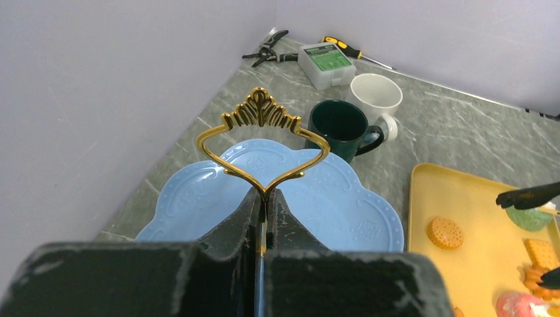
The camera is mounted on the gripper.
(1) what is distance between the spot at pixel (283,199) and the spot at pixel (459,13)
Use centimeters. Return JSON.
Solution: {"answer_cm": 66.4}
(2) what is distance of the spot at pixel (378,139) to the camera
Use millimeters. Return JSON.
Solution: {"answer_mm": 458}
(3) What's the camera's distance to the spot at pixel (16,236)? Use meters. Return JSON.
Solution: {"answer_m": 0.283}
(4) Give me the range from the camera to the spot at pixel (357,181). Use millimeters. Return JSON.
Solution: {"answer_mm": 193}
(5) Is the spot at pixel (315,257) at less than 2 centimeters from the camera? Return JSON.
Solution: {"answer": false}
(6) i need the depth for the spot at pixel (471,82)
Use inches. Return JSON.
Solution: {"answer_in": 26.3}
